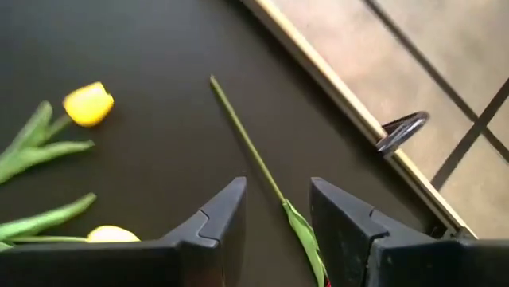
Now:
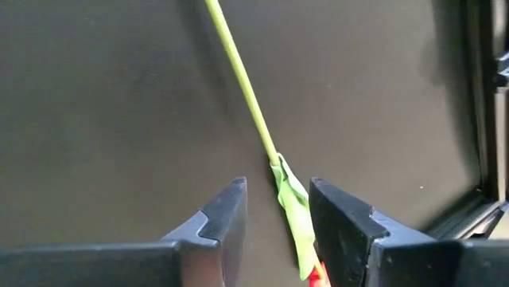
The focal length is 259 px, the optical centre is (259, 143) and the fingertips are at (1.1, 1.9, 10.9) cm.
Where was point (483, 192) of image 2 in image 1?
[440, 233]
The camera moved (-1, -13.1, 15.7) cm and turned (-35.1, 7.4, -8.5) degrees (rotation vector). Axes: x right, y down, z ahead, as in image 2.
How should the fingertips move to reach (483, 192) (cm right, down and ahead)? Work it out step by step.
Same point in image 1: (440, 233)
Lens distortion: small
With the camera's turn undone = (440, 233) rotated by (35.1, -7.4, 8.5) degrees = (386, 90)
Shift in y = 90 − 192 = -102 px
Pixels from centre = 90 − 143 = -53 px
Depth = (focal length × move down − pixels from centre × move ahead) ÷ shift = (259 × (-13.1) − (-53) × 15.7) ÷ (-102) = (-3392.9 − (-832.1)) ÷ (-102) = -2560.8 ÷ (-102) = 25.1 cm
Right of the camera ≈ 22.0 cm
Down from the camera ≈ 4.8 cm
From the fingertips = (right, down, depth) − fingertips = (22.0, 4.8, 25.1) − (1.1, 1.9, 10.9) = (20.9, 2.9, 14.2) cm
Between the fingers? no
